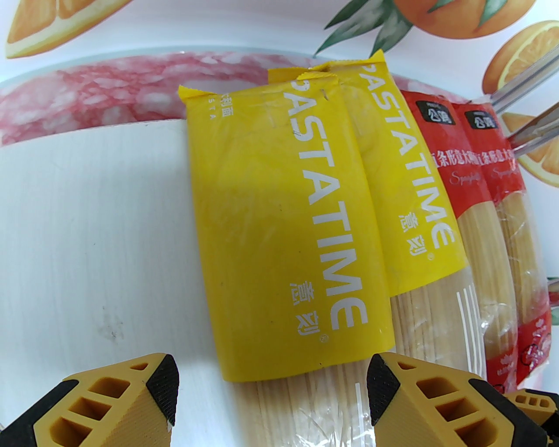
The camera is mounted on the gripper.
Would the red spaghetti pack at x=490, y=145 need a longer hook than the yellow spaghetti pack at x=294, y=272 to pull it in to the camera?

yes

For a time-of-flight sensor at the lens, would the red spaghetti pack at x=490, y=145 or the yellow spaghetti pack at x=294, y=272 return its echo earlier? Answer the yellow spaghetti pack at x=294, y=272 or the red spaghetti pack at x=490, y=145.

the yellow spaghetti pack

Suppose someone rolled the yellow spaghetti pack at x=294, y=272 directly at the red spaghetti pack at x=490, y=145. Would it head toward the right or left of the photo?

right

With image x growing to the right, if the target is the red spaghetti pack at x=490, y=145 and the gripper is at the yellow spaghetti pack at x=294, y=272, is the error (target x minus gripper x) negative or positive?

positive

